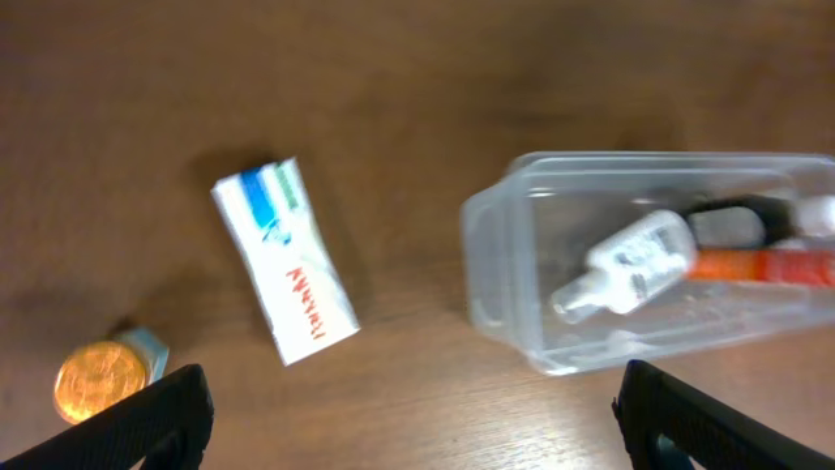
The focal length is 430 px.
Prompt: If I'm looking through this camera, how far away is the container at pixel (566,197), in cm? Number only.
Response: 37.1

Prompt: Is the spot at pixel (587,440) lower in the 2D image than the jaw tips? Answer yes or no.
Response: yes

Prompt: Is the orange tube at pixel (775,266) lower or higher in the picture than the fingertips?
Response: higher

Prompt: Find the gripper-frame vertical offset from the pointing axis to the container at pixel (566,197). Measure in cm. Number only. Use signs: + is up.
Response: -6.1

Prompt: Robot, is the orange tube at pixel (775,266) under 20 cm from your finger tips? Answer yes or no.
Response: no

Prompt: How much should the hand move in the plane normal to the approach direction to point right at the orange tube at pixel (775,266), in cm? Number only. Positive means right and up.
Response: +28.2, -9.5

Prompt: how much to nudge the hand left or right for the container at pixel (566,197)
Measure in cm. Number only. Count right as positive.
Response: +13.1

